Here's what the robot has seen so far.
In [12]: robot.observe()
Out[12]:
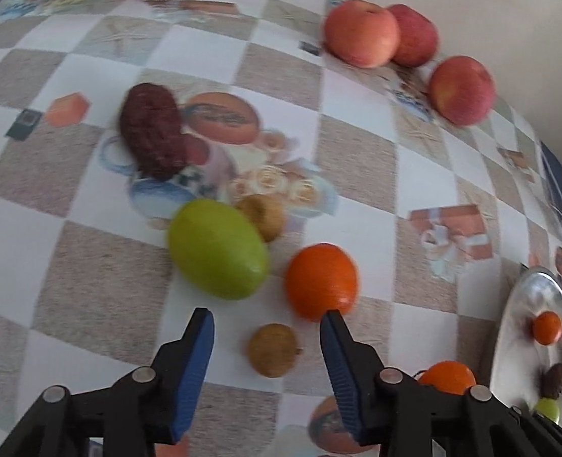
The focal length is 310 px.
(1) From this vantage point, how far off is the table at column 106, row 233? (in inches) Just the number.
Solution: 5.6
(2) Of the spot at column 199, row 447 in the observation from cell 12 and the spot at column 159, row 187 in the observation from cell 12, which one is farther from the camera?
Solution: spot at column 159, row 187 in the observation from cell 12
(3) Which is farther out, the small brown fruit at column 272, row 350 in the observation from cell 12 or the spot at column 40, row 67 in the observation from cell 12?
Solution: spot at column 40, row 67 in the observation from cell 12
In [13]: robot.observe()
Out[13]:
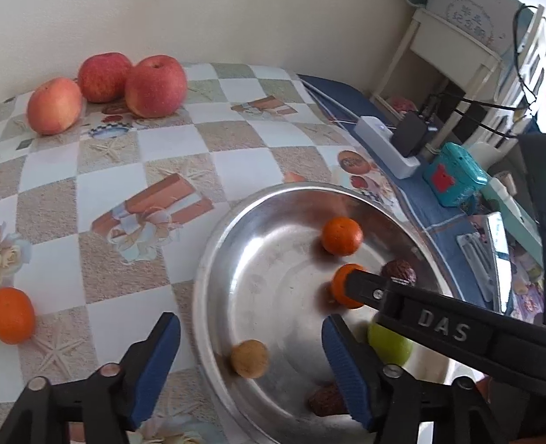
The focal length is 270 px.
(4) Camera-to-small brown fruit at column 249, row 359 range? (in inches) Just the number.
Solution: 5.7
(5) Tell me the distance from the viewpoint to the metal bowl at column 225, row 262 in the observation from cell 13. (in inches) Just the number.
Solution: 7.2
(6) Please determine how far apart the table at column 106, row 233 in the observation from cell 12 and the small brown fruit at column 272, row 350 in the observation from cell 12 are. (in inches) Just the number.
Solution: 4.0
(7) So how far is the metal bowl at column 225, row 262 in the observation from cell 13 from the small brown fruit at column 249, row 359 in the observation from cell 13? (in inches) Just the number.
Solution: 2.7
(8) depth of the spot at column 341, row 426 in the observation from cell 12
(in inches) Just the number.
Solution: 5.7
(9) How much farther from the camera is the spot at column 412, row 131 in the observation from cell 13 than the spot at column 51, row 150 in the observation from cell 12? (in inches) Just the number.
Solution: 7.5
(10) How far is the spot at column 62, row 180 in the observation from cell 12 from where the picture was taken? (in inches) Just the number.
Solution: 5.6
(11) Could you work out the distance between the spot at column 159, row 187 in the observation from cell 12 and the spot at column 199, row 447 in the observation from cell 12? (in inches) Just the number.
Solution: 5.4
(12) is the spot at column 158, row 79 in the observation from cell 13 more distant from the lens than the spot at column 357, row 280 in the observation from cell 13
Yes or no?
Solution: Yes.
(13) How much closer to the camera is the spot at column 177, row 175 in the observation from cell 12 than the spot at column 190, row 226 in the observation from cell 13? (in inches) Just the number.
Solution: 1.7
